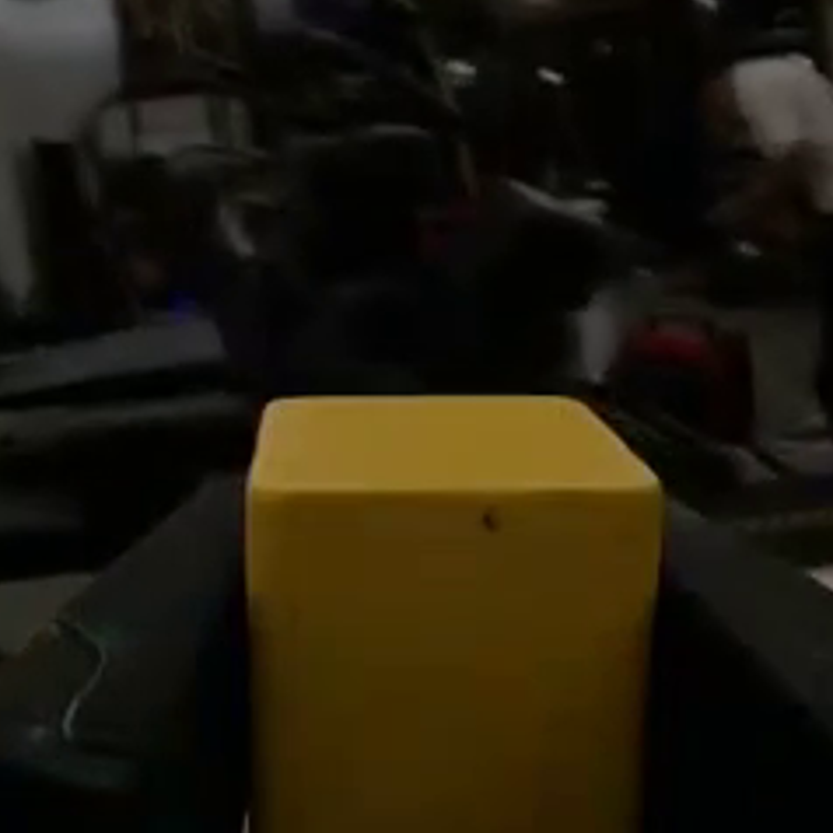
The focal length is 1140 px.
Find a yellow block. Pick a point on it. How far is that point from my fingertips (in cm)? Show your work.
Where the fingertips would meet: at (428, 524), depth ≈ 10.9 cm
Yellow block: at (453, 516), depth ≈ 8.0 cm
Ahead = object depth - fingertip depth = 8.0 - 10.9 = -2.9 cm
Right of the fingertips ≈ -0.1 cm
Down from the fingertips ≈ -0.5 cm
Distance = sqrt(ahead^2 + right^2 + down^2) = sqrt((-2.9)^2 + (-0.1)^2 + (-0.5)^2) = 2.9 cm
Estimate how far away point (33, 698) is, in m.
0.07
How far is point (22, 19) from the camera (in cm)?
526.9
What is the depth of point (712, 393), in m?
4.15
